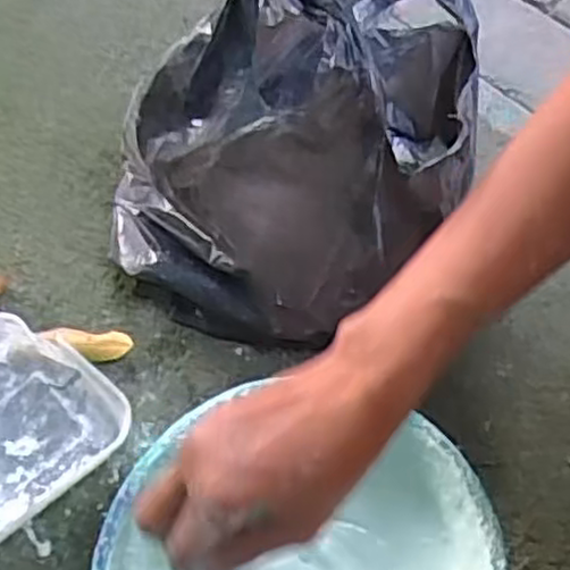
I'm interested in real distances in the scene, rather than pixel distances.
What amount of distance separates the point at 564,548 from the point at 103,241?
0.367 meters

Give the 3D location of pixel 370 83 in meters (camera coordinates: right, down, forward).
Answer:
(0.042, -0.098, 0.385)

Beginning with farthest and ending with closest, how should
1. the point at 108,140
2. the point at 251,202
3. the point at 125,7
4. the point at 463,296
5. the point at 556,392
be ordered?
the point at 125,7 > the point at 108,140 > the point at 556,392 > the point at 251,202 > the point at 463,296

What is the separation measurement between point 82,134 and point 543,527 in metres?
0.444

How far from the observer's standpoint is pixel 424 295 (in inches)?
14.03

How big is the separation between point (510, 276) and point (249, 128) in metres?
0.164

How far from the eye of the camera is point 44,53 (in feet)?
2.296

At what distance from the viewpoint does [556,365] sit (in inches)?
20.98

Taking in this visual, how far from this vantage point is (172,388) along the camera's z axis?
53.0 cm

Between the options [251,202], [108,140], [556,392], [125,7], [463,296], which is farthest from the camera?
[125,7]

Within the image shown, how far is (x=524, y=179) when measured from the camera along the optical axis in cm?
34.4

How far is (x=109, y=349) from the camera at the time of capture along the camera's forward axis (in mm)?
535

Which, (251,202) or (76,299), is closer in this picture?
(251,202)

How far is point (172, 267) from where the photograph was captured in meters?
0.527

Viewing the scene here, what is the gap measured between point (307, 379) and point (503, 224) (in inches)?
4.39

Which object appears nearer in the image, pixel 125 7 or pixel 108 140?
pixel 108 140

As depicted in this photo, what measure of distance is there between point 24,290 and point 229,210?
0.600ft

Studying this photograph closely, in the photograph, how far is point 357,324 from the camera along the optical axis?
0.372 meters

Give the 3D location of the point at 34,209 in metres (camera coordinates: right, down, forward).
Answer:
(-0.185, -0.057, 0.612)

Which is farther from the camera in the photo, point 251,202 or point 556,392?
point 556,392

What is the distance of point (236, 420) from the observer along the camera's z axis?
358 mm

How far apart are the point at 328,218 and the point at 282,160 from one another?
4.4 cm

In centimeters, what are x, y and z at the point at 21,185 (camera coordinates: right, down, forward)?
(-20.0, -7.7, 62.6)
